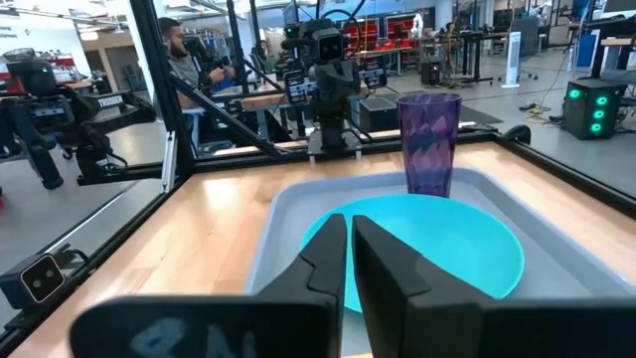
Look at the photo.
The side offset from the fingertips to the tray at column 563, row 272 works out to 0.248 metres right.
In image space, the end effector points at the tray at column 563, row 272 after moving down.
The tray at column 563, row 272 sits 0.337 metres from the camera.
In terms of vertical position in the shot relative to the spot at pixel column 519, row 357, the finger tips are further up.
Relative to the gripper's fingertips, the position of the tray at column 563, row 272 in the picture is lower.
